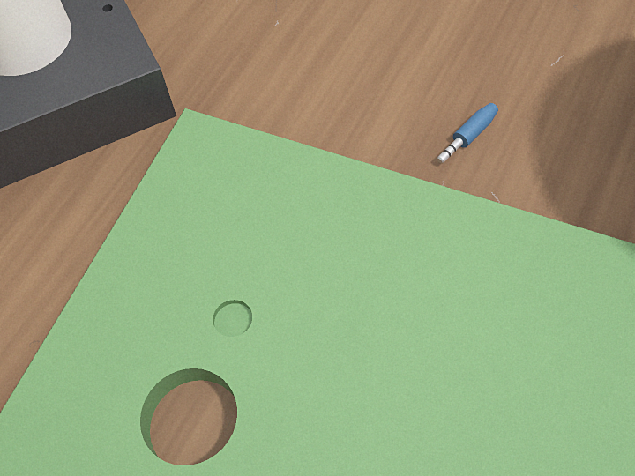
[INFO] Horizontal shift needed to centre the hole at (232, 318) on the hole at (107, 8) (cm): 14.9
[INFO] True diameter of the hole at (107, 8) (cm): 0.4
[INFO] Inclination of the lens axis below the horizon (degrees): 61
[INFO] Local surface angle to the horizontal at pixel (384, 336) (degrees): 0
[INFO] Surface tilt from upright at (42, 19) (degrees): 0
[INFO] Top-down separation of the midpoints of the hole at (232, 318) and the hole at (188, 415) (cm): 3.7
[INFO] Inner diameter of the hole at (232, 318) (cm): 1.4
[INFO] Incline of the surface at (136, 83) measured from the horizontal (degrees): 89
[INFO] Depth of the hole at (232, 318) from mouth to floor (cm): 0.3
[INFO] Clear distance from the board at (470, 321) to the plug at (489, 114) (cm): 1.7
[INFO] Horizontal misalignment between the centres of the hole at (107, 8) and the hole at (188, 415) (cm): 17.8
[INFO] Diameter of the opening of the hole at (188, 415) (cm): 3.3
